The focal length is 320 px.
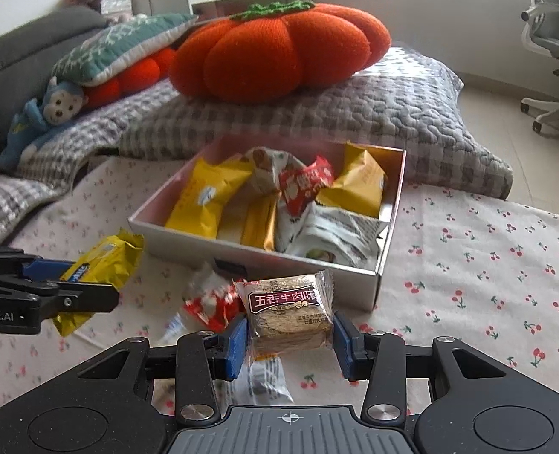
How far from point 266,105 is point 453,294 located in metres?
0.35

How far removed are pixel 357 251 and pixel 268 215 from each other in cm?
10.2

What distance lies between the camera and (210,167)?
0.34m

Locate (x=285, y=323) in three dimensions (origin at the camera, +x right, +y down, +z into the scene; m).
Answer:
(0.002, 0.040, 0.128)

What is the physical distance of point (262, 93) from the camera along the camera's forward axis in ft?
1.34

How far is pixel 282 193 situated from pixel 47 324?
30.5 centimetres

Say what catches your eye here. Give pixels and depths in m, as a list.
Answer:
- brown beef-flavour snack pack [287,315]: 0.130 m
- red-and-white snack pack [210,308]: 0.224 m
- monkey toy [41,119]: 0.581 m

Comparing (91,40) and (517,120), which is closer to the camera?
(91,40)

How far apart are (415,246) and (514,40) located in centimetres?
214.8

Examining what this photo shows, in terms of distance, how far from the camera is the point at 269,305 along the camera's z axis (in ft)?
0.44

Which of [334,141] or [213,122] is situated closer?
[334,141]

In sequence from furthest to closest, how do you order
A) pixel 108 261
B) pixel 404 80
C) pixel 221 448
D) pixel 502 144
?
pixel 502 144 → pixel 404 80 → pixel 108 261 → pixel 221 448

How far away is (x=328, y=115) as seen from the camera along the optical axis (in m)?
0.41

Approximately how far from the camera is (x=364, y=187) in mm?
294

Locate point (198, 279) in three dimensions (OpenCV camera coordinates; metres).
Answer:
(-0.073, 0.046, 0.275)

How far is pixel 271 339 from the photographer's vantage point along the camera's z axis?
12.6cm

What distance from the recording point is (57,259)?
35.6cm

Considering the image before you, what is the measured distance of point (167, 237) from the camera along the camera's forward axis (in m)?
0.29
